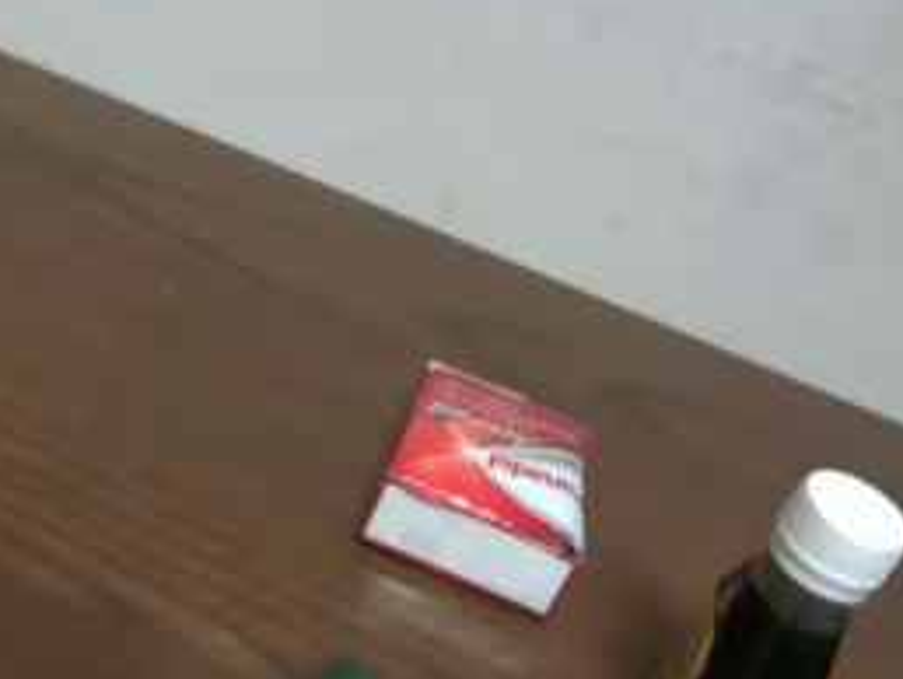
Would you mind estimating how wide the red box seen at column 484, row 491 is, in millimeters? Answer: Best guess: 65 mm.
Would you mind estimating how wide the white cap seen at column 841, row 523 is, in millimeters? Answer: Best guess: 29 mm.
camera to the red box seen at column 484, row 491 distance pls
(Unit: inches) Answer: The red box seen at column 484, row 491 sits about 14.7 in away.
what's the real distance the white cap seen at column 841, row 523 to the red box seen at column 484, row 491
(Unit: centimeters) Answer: Around 12.4 cm.
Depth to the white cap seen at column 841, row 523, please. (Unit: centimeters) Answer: Looks like 27.7 cm.
